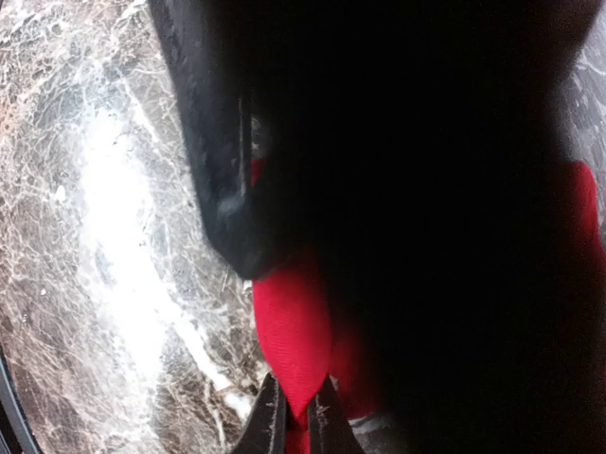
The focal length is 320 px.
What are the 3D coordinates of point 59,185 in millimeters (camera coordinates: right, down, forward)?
(-69, -12, 78)

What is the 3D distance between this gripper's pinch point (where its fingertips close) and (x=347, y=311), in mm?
17

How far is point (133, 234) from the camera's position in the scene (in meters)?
0.08

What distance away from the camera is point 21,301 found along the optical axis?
0.256 ft

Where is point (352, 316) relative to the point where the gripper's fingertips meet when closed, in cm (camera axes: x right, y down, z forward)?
(1.5, -0.5, 0.7)

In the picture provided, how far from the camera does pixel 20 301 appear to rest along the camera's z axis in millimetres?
78

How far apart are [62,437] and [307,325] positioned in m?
0.10

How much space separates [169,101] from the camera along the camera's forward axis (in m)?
0.08

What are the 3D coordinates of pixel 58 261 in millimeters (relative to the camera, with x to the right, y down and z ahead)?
(-71, 10, 80)

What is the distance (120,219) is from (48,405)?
0.249 ft

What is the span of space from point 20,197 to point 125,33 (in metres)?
0.06

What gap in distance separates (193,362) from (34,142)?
0.280 feet

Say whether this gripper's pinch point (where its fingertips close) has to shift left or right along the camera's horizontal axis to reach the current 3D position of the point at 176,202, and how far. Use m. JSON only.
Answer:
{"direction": "left", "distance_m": 0.033}

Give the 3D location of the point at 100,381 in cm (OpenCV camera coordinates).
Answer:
(-6.2, 5.0, 8.4)

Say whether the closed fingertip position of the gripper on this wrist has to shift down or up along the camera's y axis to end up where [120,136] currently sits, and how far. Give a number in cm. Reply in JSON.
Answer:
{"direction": "up", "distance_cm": 5.6}

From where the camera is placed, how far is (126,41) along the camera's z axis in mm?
79

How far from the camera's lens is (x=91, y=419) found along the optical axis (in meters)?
0.08

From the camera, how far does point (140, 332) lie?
0.09 meters

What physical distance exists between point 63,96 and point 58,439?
0.12 m

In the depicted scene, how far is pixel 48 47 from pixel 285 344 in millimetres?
117

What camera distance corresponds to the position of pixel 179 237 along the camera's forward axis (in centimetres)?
8.5

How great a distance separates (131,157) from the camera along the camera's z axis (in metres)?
0.08
